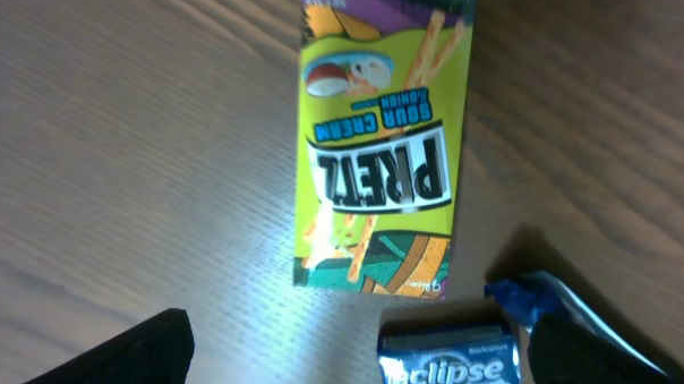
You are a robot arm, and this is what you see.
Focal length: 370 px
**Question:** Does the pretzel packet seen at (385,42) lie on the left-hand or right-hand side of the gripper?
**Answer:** right

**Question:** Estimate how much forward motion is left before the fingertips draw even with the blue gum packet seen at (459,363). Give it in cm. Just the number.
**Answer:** 7.1

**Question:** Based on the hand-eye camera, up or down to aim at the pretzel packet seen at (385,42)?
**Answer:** up

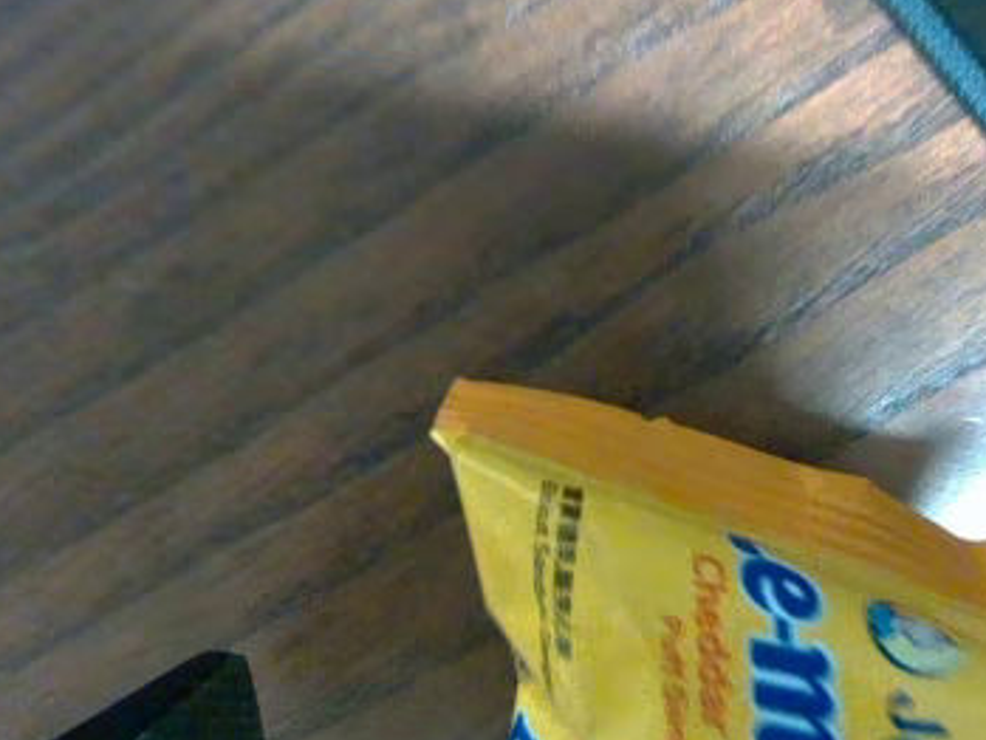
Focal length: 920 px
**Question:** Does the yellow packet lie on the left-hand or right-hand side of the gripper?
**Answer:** right

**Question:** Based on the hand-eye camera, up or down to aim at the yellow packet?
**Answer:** up

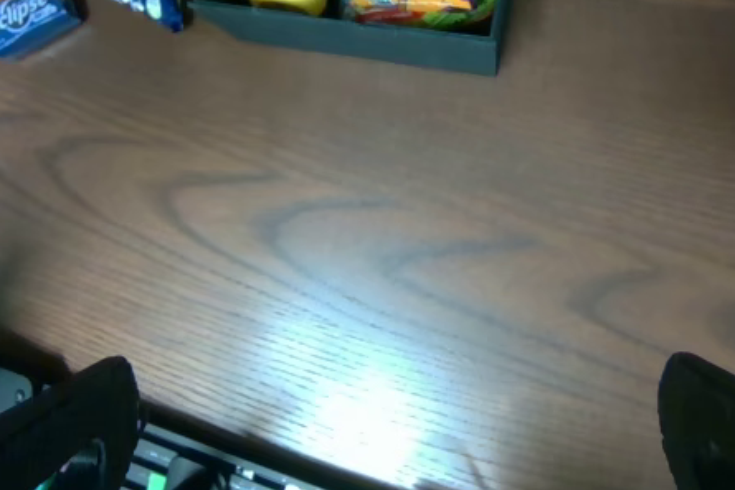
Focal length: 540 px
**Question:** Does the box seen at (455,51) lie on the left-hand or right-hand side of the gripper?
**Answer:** right

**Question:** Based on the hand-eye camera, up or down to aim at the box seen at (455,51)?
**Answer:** up

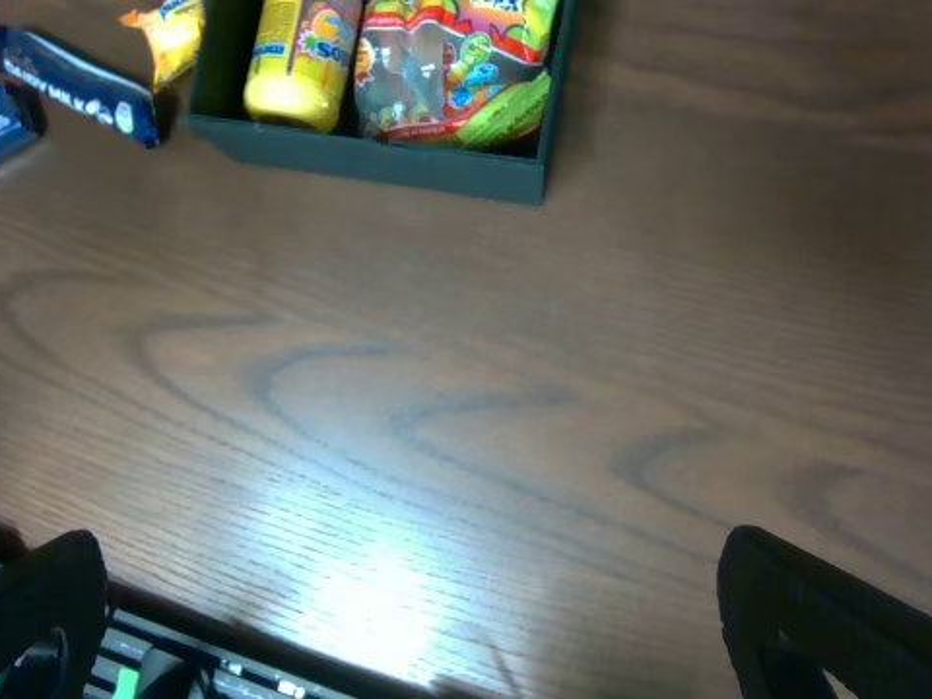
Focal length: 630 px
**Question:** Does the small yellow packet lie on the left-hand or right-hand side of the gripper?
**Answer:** left

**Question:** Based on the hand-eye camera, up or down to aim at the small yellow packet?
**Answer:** up

